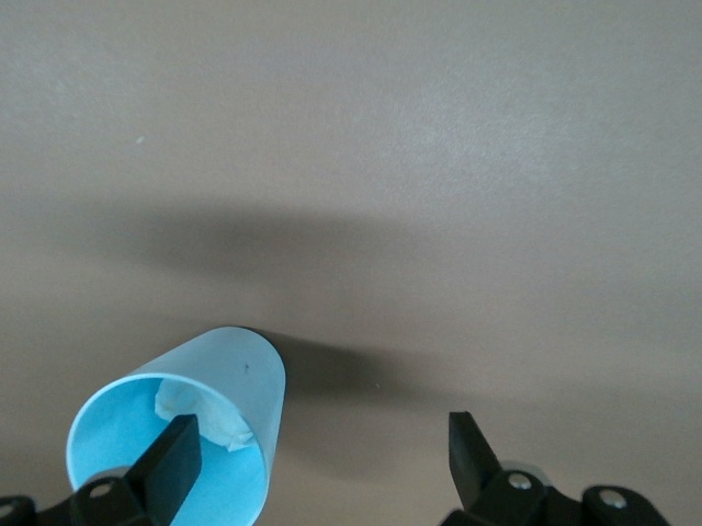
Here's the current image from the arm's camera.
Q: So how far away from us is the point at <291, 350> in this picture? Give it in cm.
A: Roughly 22.9 centimeters.
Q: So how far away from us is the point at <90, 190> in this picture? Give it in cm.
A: Roughly 21.7 centimeters.
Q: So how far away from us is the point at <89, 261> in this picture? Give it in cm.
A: Roughly 22.5 centimeters.
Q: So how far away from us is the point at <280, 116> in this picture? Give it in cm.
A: Roughly 20.6 centimeters.
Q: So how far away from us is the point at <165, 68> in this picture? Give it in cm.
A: Roughly 20.4 centimeters.
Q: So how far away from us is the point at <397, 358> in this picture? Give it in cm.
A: Roughly 22.7 centimeters.
